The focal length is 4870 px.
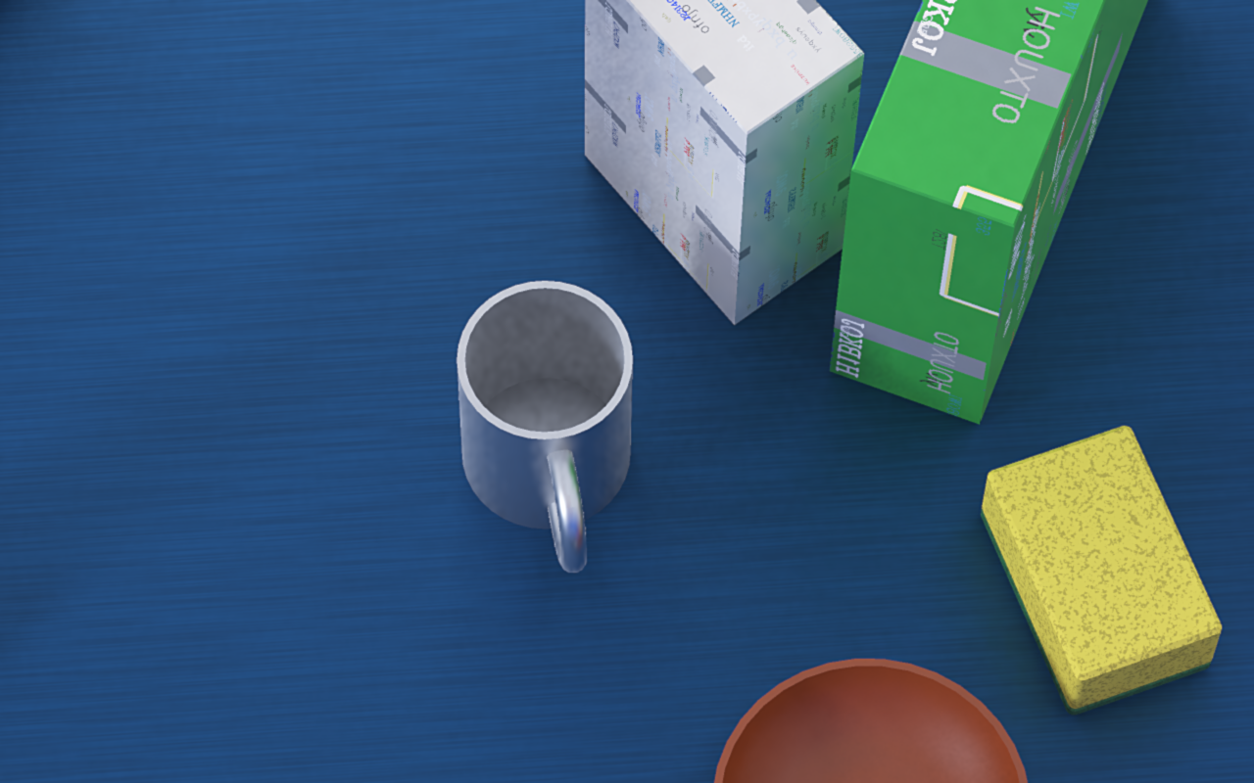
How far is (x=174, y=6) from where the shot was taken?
6.631 feet

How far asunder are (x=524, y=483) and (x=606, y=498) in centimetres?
4.9

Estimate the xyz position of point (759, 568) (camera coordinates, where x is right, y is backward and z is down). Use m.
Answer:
(0.052, -1.916, 0.070)

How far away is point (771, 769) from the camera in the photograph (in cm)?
187.0

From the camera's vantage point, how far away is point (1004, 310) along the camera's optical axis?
187.1 cm

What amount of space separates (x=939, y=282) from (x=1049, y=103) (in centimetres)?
8.6

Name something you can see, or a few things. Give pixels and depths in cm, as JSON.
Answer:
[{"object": "mug", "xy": [546, 409], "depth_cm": 194.0}, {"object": "box", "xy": [726, 133], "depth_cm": 183.1}]

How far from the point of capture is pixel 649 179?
1.94 m

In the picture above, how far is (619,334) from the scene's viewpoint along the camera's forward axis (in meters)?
1.86

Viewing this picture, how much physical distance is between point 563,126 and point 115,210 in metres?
0.19

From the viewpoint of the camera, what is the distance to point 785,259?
1941 mm

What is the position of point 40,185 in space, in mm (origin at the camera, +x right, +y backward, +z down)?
(-239, -1985, -84)

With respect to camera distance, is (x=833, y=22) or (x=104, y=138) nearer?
(x=833, y=22)

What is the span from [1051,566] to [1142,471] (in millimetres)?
55

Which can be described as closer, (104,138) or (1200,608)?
(1200,608)

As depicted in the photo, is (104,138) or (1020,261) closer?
(1020,261)

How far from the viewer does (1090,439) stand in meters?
1.90

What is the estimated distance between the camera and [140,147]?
1.99m
